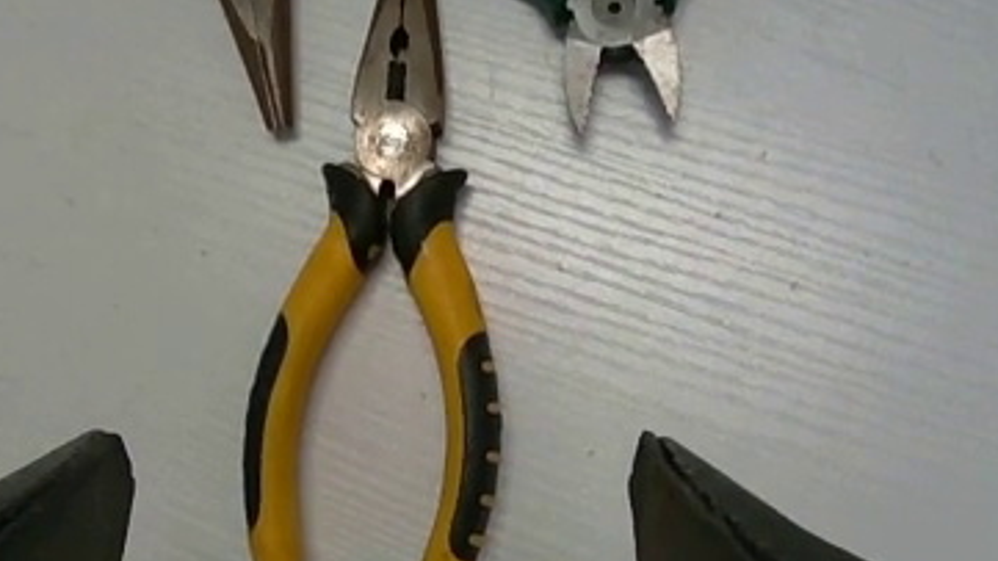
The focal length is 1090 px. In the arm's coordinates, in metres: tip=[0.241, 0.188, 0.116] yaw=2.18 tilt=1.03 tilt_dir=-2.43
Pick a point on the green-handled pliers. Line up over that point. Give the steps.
Green-handled pliers: at (609, 1)
Where the gripper would land: (459, 474)
Offset right in the picture: about 0.033 m
Offset up in the picture: about 0.106 m
Picture right, in the arm's axes = (cos(yaw), sin(yaw)) = (cos(2.18), sin(2.18)) = (-0.572, 0.820)
Picture up, in the arm's axes = (-sin(yaw), cos(yaw)) = (-0.820, -0.572)
Move = offset right * picture right + offset up * picture up = 0.033 * (-0.572, 0.820) + 0.106 * (-0.820, -0.572) = (-0.106, -0.034) m
Goal = tip + move = (0.241, 0.188) + (-0.106, -0.034) = (0.135, 0.154) m
Length of the move = sqrt((-0.106)^2 + (-0.034)^2) = 0.111 m
Lined up already (within 0.02 m)? 0.111 >= 0.02, so no
